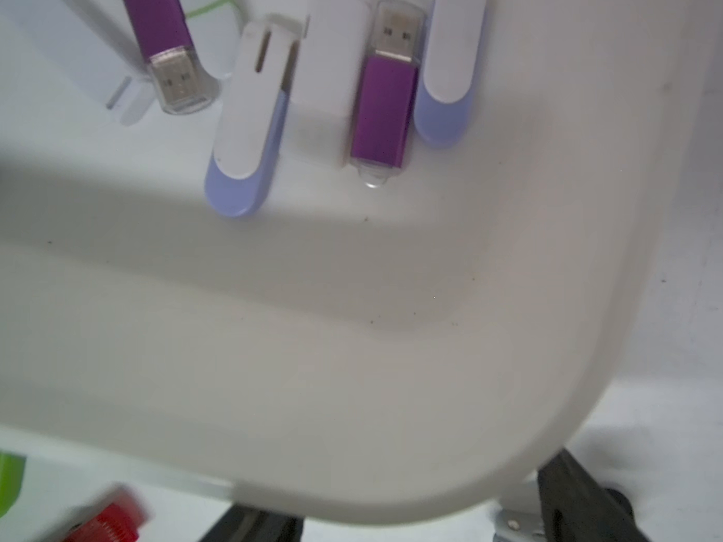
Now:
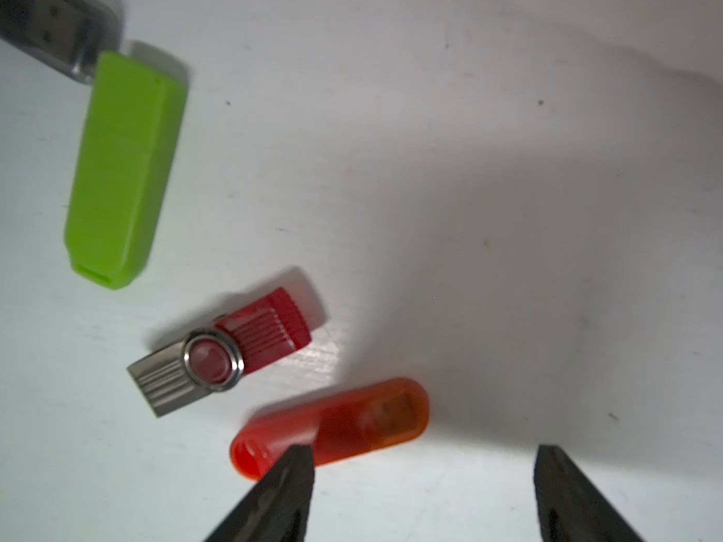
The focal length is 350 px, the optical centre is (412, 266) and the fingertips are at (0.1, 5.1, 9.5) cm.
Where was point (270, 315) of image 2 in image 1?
[103, 528]
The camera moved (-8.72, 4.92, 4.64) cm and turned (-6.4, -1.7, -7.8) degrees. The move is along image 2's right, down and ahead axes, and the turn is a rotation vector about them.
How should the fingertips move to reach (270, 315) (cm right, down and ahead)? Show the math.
Same point in image 1: (103, 528)
Lens distortion: small
Corrected for the turn = (103, 528) rotated by (6.4, 1.7, 7.8) degrees = (113, 428)
Disparity in x = 113 - 270 = -157 px
Pixels from centre = 113 - 412 = -299 px
Depth = (focal length · move right - pixels from centre · move ahead) / disparity = (350 · (-8.72) - (-299) · 4.64) / (-157) = (-3052 - (-1387.36)) / (-157) = -1664.64 / (-157) = 10.6 cm
Right of the camera = (x - centre x) · depth / focal length = (270 - 412) · 10.6 / 350 = -4.3 cm
Down from the camera = (y - centre y) · depth / focal length = (315 - 266) · 10.6 / 350 = 1.5 cm
From the fingertips = (right, down, depth) - fingertips = (-4.3, 1.5, 10.6) - (0.1, 5.1, 9.5) = (-4.4, -3.6, 1.1) cm
Between the fingers? no
